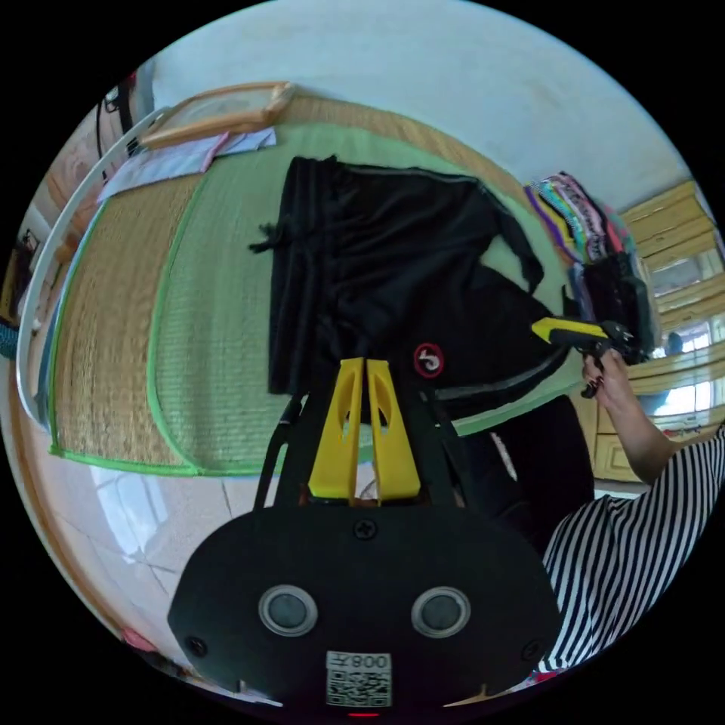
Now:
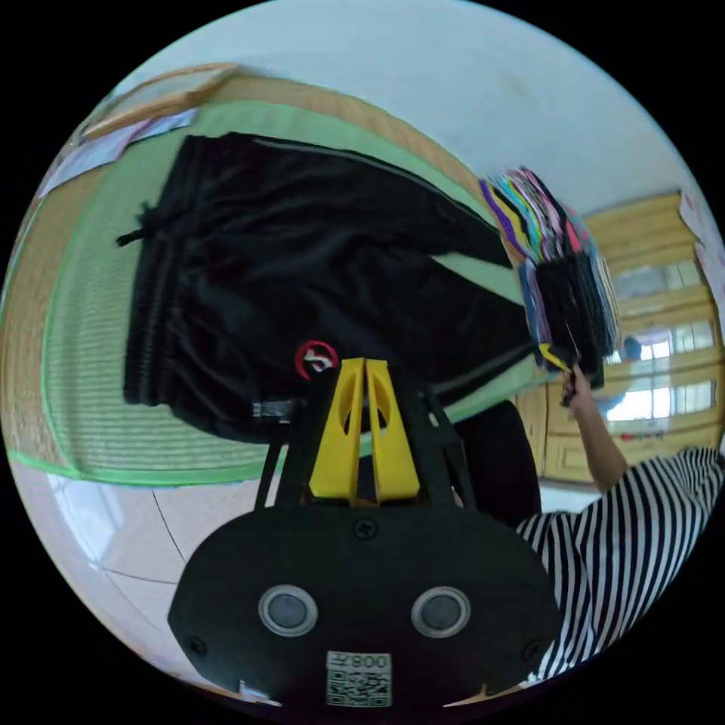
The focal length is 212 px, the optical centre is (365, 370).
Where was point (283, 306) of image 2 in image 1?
[410, 315]
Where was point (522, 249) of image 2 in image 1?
[570, 253]
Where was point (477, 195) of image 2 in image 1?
[525, 203]
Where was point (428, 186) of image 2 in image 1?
[489, 199]
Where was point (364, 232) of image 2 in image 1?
[455, 250]
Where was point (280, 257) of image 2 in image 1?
[400, 273]
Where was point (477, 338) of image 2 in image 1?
[543, 341]
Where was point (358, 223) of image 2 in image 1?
[449, 242]
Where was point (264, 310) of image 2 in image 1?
[396, 318]
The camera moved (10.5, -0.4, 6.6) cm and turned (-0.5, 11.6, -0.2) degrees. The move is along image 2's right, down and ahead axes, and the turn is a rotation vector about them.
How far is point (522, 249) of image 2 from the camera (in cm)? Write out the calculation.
Match in image 1: (570, 253)
Lens distortion: too large to triangulate
Estimated depth ~ 74.2 cm
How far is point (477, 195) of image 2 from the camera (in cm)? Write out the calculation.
Match in image 1: (525, 203)
Lens distortion: too large to triangulate
Estimated depth ~ 66.2 cm
